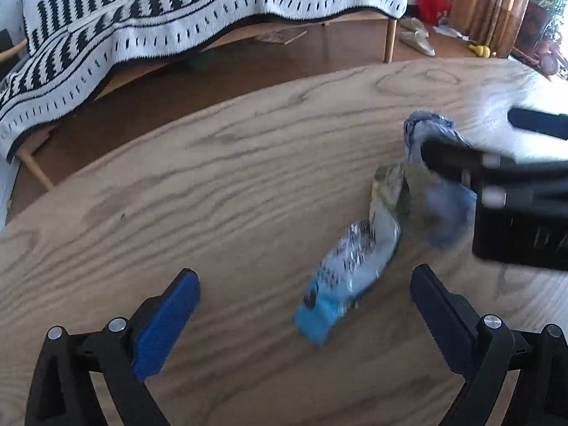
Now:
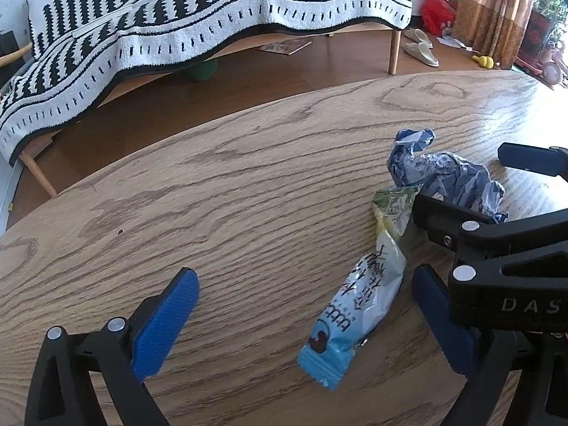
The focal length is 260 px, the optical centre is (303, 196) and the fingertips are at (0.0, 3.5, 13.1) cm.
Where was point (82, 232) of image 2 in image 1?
[84, 219]
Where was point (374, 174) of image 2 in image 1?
[369, 154]
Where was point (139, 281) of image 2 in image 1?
[141, 263]
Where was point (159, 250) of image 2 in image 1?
[161, 231]
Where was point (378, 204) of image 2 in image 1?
[376, 178]
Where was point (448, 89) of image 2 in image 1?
[442, 76]
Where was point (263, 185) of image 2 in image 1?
[262, 166]
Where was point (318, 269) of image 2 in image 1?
[316, 244]
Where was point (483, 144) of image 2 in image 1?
[475, 128]
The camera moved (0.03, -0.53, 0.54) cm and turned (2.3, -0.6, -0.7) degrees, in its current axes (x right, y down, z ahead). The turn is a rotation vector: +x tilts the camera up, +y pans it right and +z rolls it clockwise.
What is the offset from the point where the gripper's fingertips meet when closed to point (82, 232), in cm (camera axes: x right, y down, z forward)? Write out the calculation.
In image 1: (84, 219)
Lens distortion: too large to triangulate
Depth ≈ 12.7 cm
Right of the camera ≈ -15.0 cm
Down from the camera ≈ 2.5 cm
From the fingertips = (right, down, depth) - fingertips = (-15.0, 2.5, 12.7) - (0.0, 3.5, 13.1) = (-15.0, -1.0, -0.4) cm
If I closed now, would that point be between the fingertips? no
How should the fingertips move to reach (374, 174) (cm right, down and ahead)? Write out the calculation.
In image 1: (369, 154)
Lens distortion: small
With the camera's turn undone = (369, 154) rotated by (-2.3, 0.6, 0.7) degrees = (372, 165)
Shift in y = 165 - 174 = -9 px, too small to triangulate
Depth ≈ 15.2 cm
Right of the camera ≈ 4.3 cm
Down from the camera ≈ -1.4 cm
From the fingertips = (right, down, depth) - fingertips = (4.3, -1.4, 15.2) - (0.0, 3.5, 13.1) = (4.3, -4.9, 2.1) cm
If I closed now, would that point be between the fingertips? no
